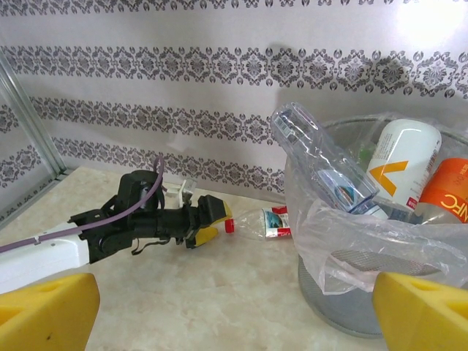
**To come at the orange bottle at (442, 205) from its side facing away from the gripper, should you approach it from its right or left, in the camera's view?**
right

**With sorted(objs, key=lambda o: -o.x), would the orange bottle at (442, 205) appear before or after a detection at the image's centre column?**
before

**If this image were displayed normally, would the white bottle at (408, 145) show up on the left or right half?**
right

**A horizontal line sweeps up the photo from the bottom edge. Which of the orange bottle at (442, 205) or the white bottle at (408, 145) does it touch first?**
the orange bottle

